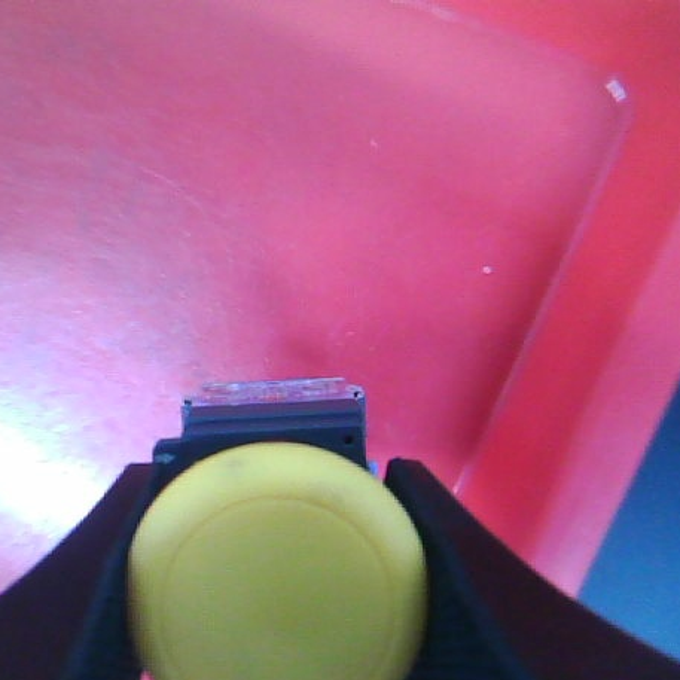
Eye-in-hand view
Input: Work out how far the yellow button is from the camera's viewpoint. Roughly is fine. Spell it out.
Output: nine centimetres
